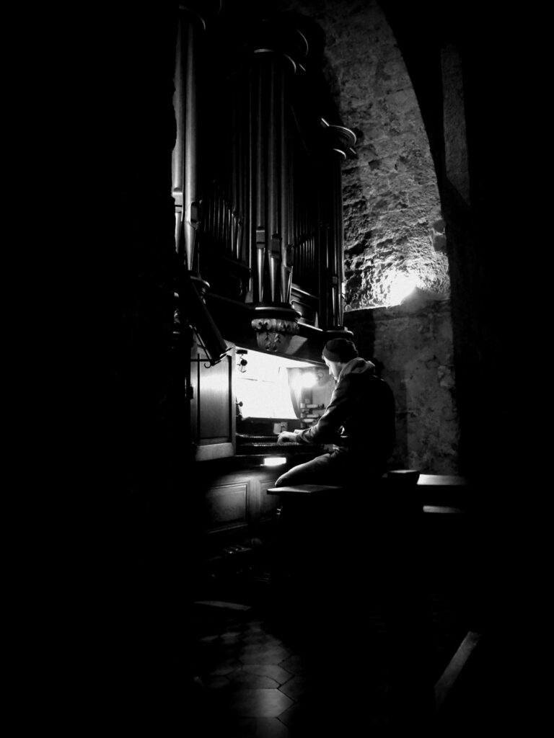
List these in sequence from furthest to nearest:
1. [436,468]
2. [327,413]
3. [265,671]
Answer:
[436,468] → [327,413] → [265,671]

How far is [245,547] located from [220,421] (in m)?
1.35

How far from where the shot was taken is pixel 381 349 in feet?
26.3

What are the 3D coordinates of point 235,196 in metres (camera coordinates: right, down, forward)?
(-0.49, -2.04, 6.16)

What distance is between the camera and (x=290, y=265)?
6.27m

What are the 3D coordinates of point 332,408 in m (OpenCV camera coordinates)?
(0.51, 0.37, 4.80)

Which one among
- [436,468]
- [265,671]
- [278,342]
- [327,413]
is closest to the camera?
[265,671]

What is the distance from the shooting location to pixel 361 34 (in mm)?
8156

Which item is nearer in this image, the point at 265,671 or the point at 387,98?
the point at 265,671

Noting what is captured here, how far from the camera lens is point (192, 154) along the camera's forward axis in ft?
16.8

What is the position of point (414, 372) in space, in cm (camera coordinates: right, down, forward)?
(203, 5, 771)

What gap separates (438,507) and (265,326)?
4.11 meters

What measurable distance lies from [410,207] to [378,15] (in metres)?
2.91

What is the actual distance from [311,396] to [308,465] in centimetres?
293

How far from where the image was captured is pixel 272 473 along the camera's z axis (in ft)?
19.9

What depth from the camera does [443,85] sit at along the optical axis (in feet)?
10.3

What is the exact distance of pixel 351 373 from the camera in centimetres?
489

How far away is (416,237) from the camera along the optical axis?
8.20 m

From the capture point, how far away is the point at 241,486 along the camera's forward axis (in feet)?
18.4

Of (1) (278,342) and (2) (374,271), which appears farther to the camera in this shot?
(2) (374,271)

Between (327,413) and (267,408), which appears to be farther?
(267,408)

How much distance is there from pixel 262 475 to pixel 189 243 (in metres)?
2.68

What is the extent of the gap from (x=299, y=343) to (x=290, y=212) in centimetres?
168
